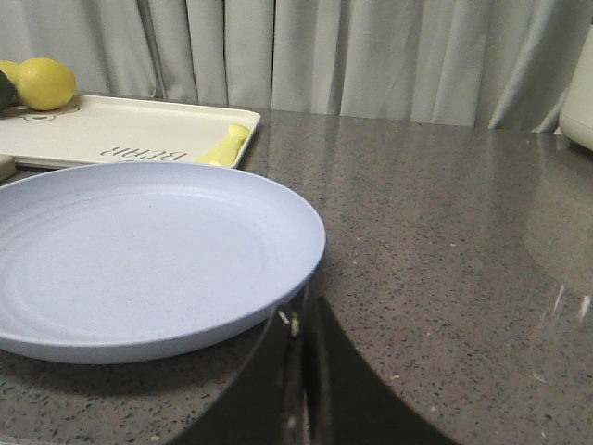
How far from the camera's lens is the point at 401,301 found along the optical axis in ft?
0.928

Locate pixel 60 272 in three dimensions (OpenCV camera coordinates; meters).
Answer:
(-0.140, 0.036, 0.278)

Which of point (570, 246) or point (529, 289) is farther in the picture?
point (570, 246)

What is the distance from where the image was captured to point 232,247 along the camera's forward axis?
1.044ft

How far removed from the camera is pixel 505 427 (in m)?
0.202

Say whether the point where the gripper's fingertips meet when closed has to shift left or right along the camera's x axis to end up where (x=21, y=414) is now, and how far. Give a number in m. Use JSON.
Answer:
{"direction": "left", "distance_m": 0.115}

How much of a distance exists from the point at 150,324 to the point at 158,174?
6.74 inches

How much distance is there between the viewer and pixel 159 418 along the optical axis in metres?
0.193

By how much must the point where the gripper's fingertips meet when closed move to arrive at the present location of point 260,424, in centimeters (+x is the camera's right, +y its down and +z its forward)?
(-0.8, -0.2, -5.1)

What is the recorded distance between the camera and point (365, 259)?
1.077 feet

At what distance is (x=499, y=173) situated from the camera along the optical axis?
20.89 inches

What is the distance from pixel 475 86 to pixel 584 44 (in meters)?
0.155

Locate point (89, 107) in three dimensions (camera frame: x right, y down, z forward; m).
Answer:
(-0.288, -0.148, 0.650)

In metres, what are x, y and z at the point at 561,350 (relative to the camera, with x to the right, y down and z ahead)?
(0.147, 0.076, 0.252)

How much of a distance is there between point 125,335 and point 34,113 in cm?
47.8

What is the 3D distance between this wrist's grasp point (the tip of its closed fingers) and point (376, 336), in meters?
0.146

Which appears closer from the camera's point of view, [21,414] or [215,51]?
[21,414]

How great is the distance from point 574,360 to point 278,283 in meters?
0.165

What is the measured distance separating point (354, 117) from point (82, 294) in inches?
22.44

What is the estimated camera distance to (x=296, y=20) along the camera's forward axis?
2.267 feet

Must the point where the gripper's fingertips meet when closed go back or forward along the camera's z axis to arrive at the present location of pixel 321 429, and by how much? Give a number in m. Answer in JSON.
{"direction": "back", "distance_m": 0.050}

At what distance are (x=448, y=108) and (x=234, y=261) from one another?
1.790 ft

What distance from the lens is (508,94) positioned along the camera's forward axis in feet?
2.313

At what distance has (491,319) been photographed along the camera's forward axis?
27.4cm

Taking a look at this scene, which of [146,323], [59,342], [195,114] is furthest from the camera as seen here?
[195,114]

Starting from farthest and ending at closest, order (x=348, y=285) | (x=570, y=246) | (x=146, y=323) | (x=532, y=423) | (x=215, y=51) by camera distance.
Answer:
(x=215, y=51) > (x=570, y=246) > (x=348, y=285) > (x=146, y=323) > (x=532, y=423)

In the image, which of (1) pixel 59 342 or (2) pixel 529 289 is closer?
(1) pixel 59 342
